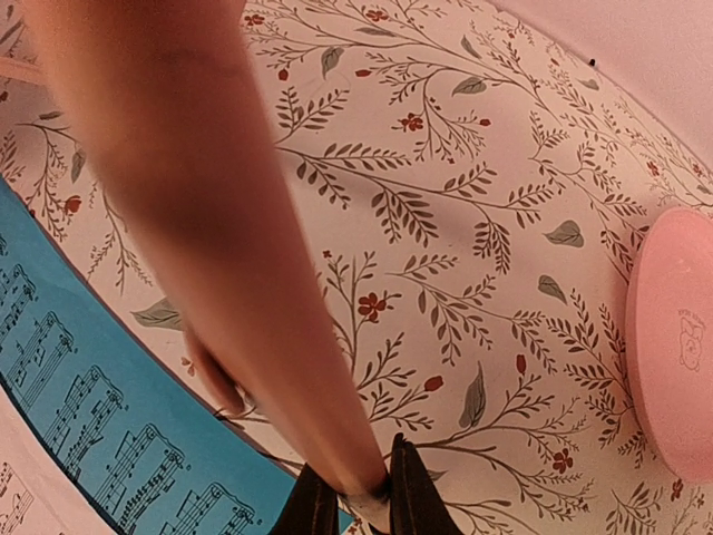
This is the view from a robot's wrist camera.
Where along the depth axis is the spot at pixel column 263, row 66, counting from the camera? Tell me briefly.
It's about 8.3 inches away.
Where along the depth axis is the spot at pixel column 165, row 401, counting from the camera? Tell me briefly.
It's about 5.9 inches away.
Where along the depth axis is the spot at pixel column 627, row 468, counting from the camera? Tell me briefly.
It's about 6.8 inches away.
